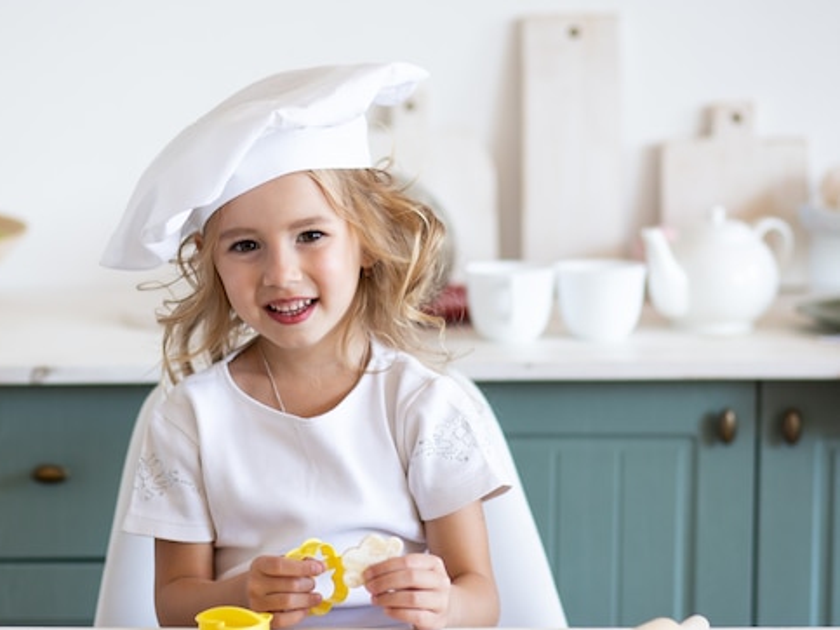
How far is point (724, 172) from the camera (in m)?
2.99
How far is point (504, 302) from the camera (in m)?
2.61
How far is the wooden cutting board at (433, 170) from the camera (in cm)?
297.7
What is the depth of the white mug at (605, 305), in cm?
263.0
